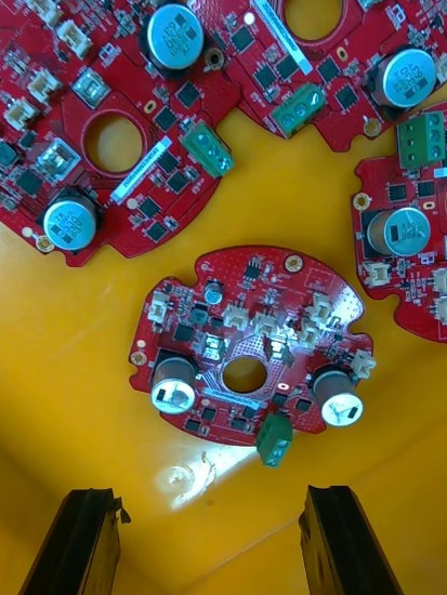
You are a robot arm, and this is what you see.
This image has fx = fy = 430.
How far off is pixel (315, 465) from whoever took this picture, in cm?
19.6 cm
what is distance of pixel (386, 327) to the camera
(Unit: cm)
17.7 cm
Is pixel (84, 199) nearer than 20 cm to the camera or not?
yes
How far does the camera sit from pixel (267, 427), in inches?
6.9 in
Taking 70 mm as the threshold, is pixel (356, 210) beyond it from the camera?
yes
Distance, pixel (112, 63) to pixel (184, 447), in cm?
15.1 cm
